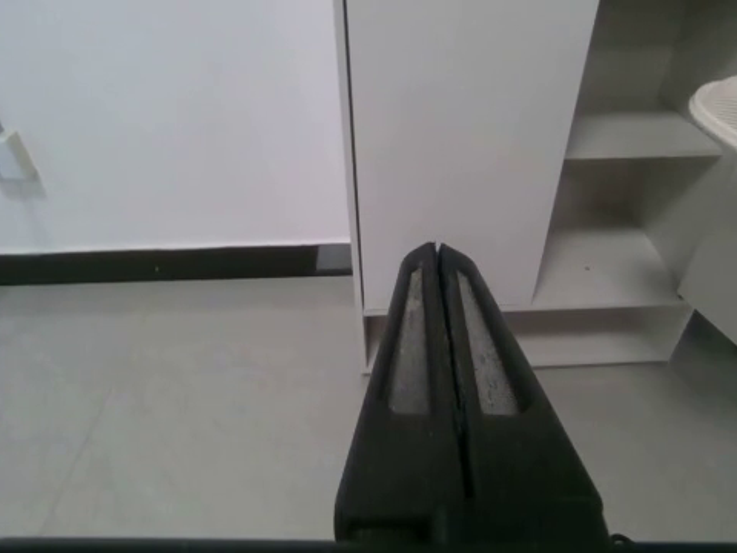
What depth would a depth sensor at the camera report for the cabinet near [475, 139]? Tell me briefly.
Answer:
The cabinet near [475, 139] sits about 51.2 centimetres away.
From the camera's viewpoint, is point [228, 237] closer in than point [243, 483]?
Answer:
No.
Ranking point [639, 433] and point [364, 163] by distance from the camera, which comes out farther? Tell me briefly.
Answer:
Point [639, 433].
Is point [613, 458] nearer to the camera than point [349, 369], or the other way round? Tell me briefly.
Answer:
Point [613, 458] is closest.
